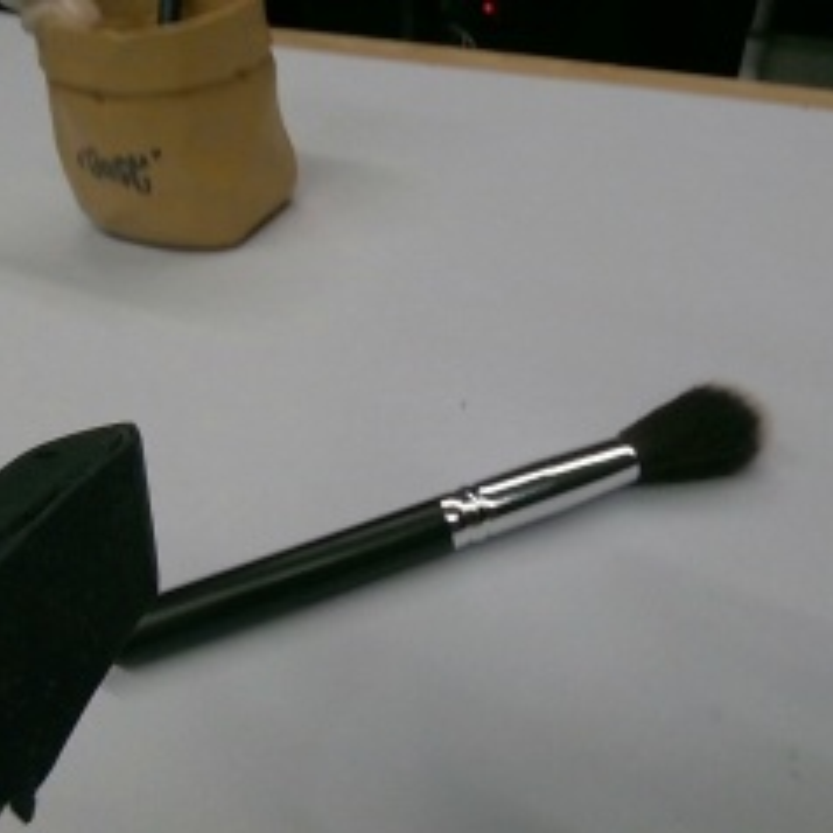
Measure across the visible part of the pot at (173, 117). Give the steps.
Real span ≈ 7.7 cm
Opposite edges: (54, 124), (281, 124)
Apparent span = 281 - 54 = 227 px
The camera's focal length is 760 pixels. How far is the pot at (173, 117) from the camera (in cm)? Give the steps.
Distance = focal length * real span / apparent span = 760 * 7.7 / 227 = 25.8 cm
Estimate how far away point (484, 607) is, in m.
0.16
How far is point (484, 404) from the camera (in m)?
0.21
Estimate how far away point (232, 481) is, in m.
0.19
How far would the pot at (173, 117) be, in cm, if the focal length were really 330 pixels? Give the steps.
Distance = focal length * real span / apparent span = 330 * 7.7 / 227 = 11.2 cm
